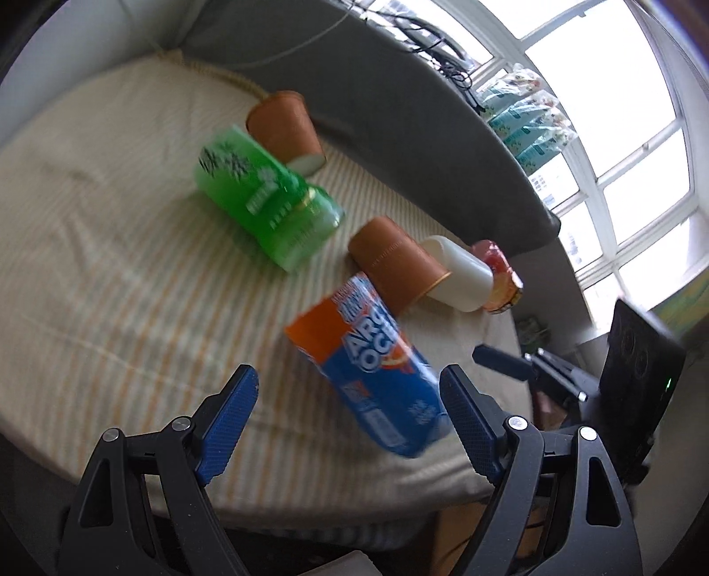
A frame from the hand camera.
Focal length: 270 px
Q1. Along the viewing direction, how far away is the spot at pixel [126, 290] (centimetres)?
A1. 12.4 cm

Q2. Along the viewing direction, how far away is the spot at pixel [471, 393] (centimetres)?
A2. 8.7 cm

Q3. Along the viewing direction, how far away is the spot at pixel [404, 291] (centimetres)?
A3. 22.2 cm

